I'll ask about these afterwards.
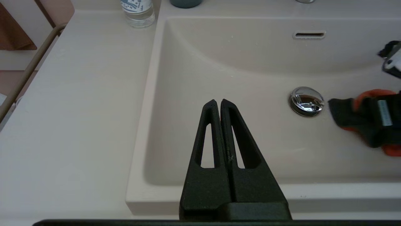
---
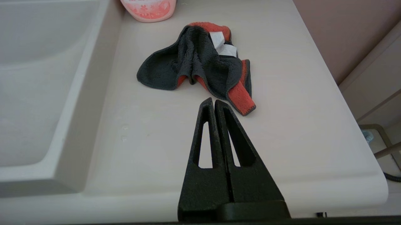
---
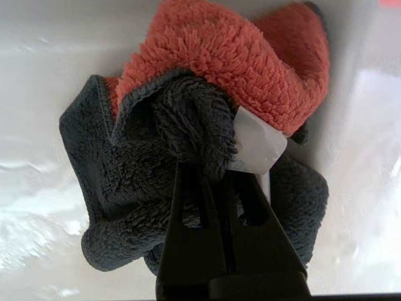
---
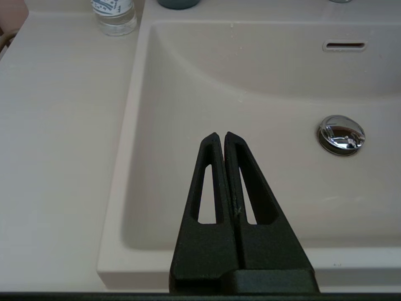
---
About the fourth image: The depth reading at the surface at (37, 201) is 32.8cm.
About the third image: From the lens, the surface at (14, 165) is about 20.5cm away.
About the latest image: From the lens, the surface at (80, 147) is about 36.5cm away.
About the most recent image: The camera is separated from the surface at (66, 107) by 40.0cm.
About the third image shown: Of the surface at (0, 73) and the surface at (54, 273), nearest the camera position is the surface at (0, 73).
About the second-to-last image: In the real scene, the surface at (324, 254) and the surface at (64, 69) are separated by 25.4cm, point to point.
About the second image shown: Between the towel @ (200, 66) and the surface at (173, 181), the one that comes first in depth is the surface at (173, 181).
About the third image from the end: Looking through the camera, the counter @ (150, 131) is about 28.5cm away.
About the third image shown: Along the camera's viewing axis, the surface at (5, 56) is 18.1cm out.
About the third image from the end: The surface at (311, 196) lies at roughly 24.0cm from the camera.
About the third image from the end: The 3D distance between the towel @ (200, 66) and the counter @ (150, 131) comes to 12.3cm.
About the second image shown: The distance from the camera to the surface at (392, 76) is 56.2cm.
